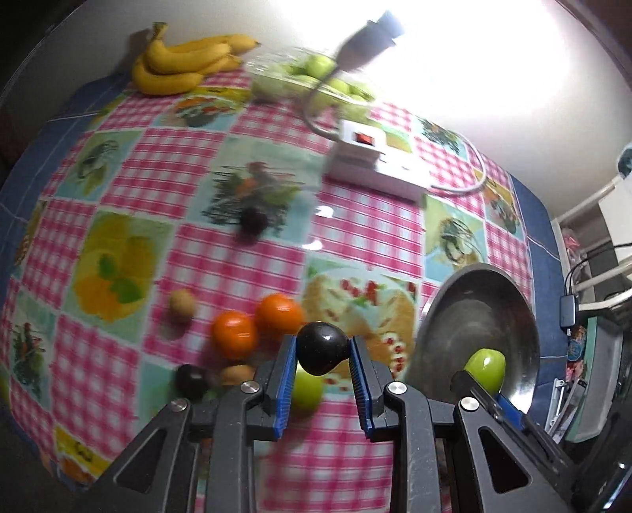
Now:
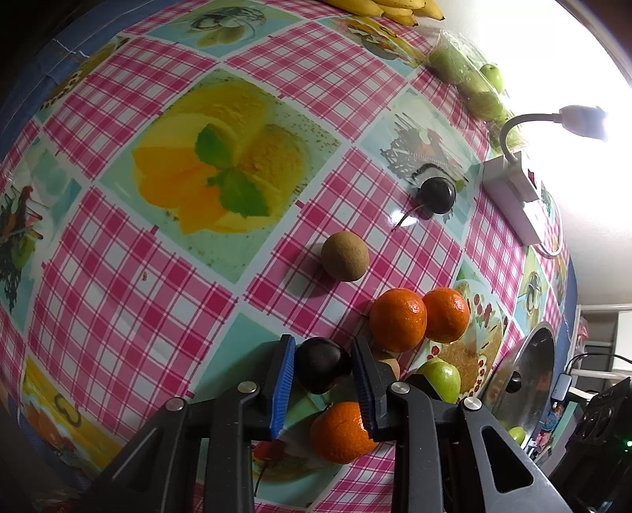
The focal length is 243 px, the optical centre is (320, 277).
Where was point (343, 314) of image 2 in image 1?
[200, 342]
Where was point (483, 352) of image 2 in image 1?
[387, 329]
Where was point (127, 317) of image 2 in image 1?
[96, 380]
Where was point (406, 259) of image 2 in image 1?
[240, 284]
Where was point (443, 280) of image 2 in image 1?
[287, 285]
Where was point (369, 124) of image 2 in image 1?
[193, 197]
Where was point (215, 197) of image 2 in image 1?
[115, 298]
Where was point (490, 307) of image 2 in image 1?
[373, 283]
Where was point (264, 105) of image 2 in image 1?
[125, 225]
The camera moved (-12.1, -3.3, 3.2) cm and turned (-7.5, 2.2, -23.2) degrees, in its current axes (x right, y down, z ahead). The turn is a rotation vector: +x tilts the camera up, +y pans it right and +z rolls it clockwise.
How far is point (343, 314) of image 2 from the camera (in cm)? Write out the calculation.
In image 1: (200, 342)
Lens distortion: too large to triangulate
Estimated depth ≈ 13.7 cm
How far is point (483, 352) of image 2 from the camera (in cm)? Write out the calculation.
In image 1: (387, 329)
Lens distortion: too large to triangulate
Estimated depth ≈ 18.5 cm
